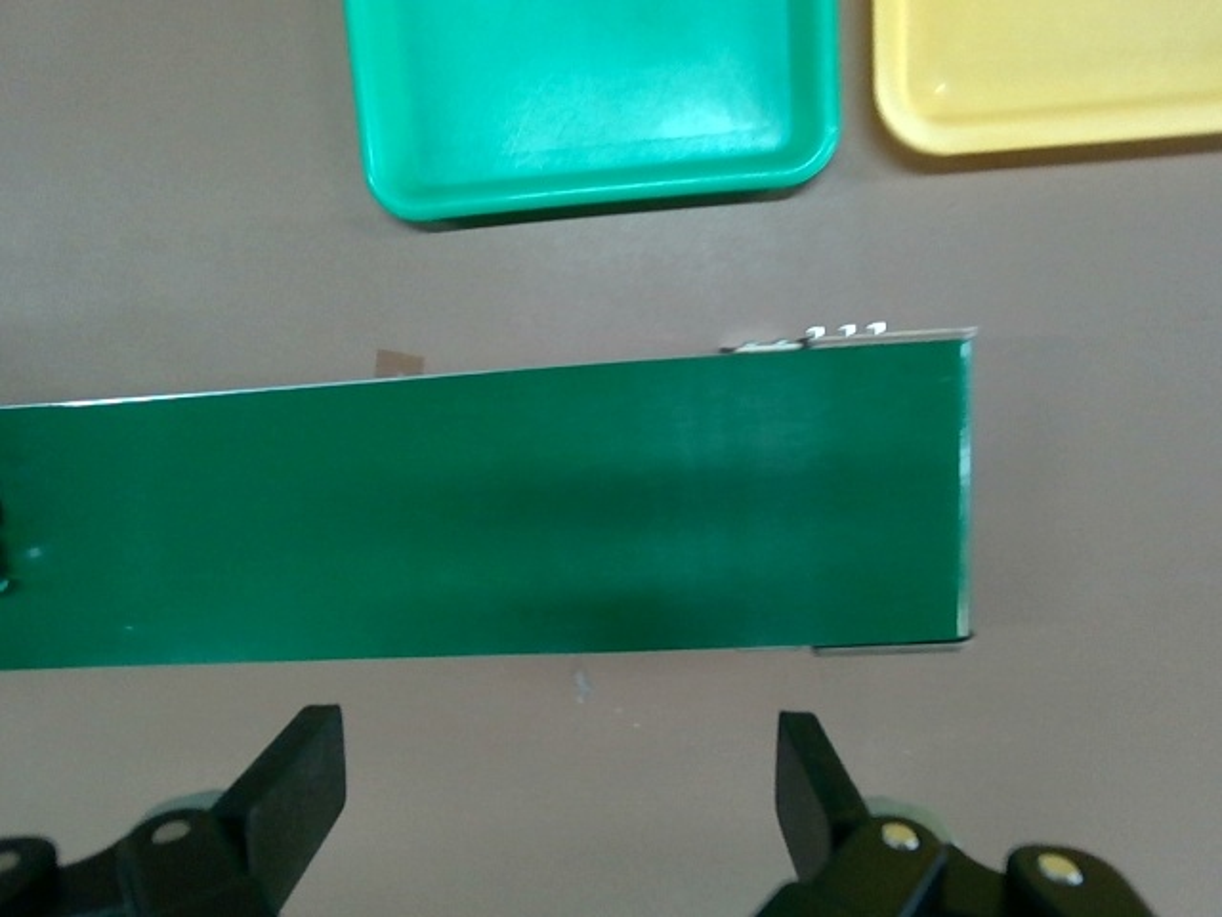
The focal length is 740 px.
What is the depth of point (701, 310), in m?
0.42
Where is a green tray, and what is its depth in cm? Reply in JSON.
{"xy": [499, 106], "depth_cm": 40.8}
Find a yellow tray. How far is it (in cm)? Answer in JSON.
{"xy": [974, 75], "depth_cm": 38.5}
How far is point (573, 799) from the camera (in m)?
0.48
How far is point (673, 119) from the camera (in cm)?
40.1
